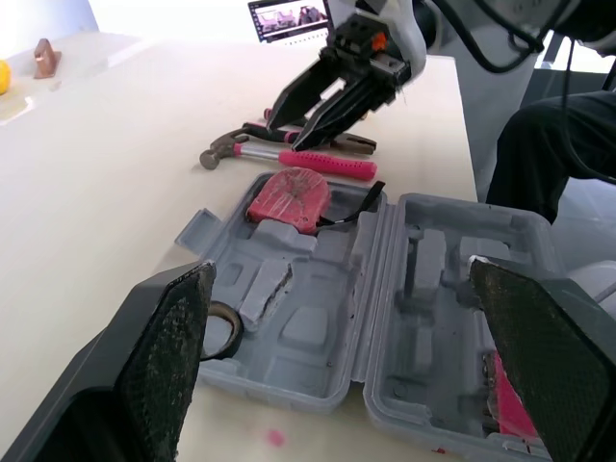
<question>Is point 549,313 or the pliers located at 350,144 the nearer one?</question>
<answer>Point 549,313.</answer>
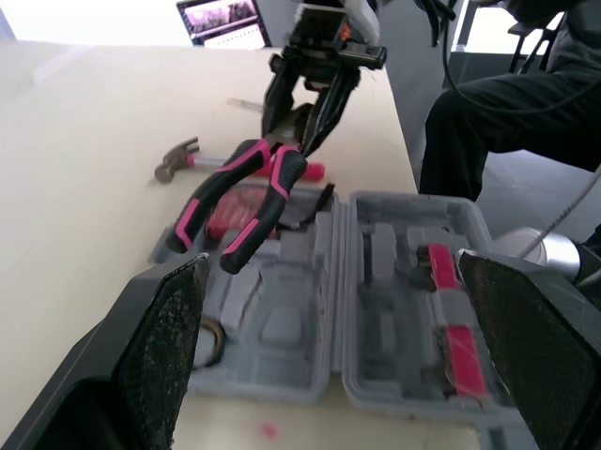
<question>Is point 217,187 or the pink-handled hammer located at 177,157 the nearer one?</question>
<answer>Point 217,187.</answer>
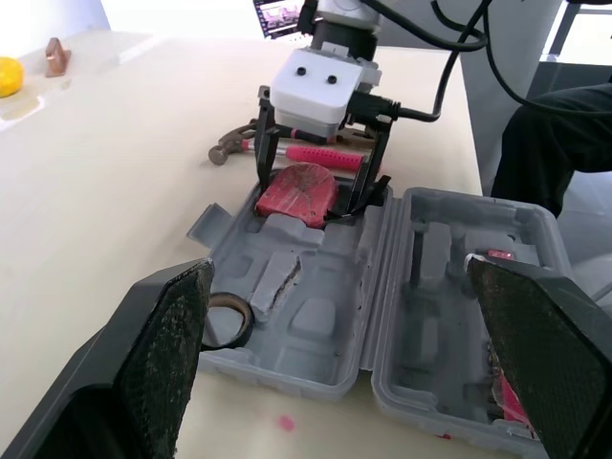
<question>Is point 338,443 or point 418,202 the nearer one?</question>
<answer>Point 338,443.</answer>
